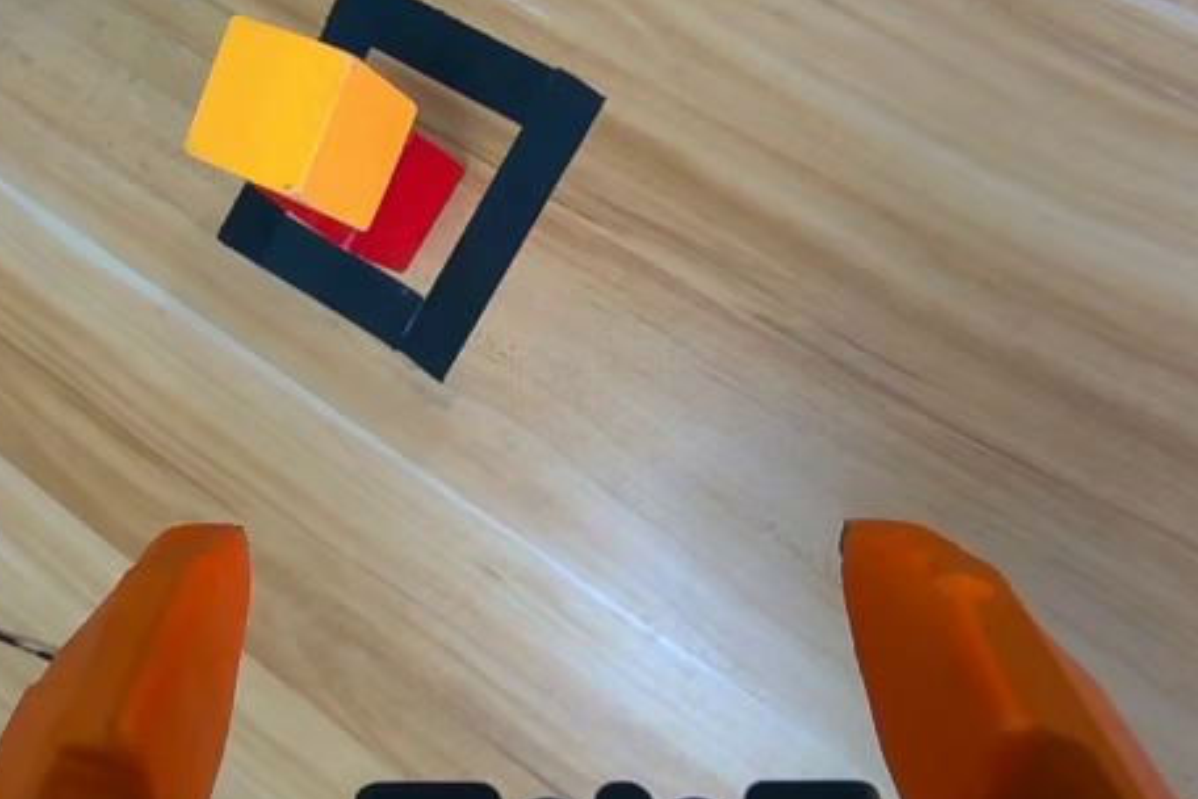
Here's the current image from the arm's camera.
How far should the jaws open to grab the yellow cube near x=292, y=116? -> 5.4 cm
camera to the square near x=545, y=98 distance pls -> 32.3 cm
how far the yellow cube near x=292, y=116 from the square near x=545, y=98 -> 9.5 cm
